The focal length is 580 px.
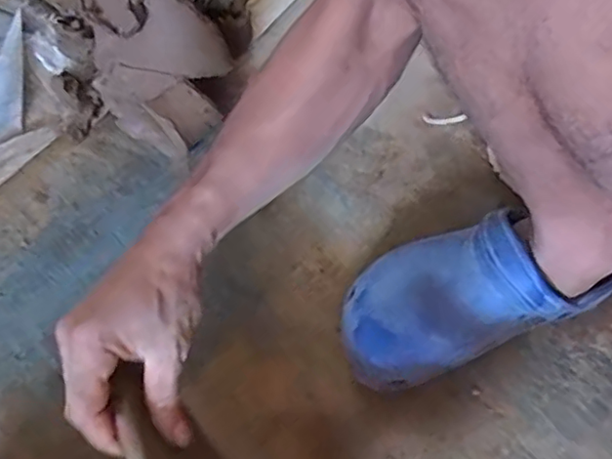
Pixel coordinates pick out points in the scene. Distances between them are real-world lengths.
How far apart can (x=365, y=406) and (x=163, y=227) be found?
0.756ft

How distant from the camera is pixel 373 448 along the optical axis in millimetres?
453

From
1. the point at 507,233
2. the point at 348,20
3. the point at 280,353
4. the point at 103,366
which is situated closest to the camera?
the point at 103,366

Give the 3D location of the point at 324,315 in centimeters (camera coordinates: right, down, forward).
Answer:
(1.6, 7.7, 51.3)

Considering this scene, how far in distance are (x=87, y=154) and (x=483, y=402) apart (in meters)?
0.44

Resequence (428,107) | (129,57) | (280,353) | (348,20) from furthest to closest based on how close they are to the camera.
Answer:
1. (428,107)
2. (129,57)
3. (280,353)
4. (348,20)

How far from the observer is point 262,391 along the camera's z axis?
1.529ft

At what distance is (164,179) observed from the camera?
0.56 meters

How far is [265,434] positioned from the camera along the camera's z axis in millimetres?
446

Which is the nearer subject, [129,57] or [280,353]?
[280,353]

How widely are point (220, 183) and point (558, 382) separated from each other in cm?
33.1

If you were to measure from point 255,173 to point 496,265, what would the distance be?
19.7 cm

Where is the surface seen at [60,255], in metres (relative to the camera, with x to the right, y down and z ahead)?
(-0.227, 0.024, 0.514)

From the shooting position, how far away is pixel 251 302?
506mm

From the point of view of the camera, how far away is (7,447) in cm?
42.8

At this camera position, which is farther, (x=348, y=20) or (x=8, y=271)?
(x=8, y=271)

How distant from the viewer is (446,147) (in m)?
0.61

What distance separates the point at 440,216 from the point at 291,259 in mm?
151

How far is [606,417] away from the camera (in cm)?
47.8

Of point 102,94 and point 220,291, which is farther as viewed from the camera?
point 102,94

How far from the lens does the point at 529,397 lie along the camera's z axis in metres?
0.48

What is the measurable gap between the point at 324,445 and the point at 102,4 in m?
0.42

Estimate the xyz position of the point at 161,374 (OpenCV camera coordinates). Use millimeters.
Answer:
(-90, 91, 350)
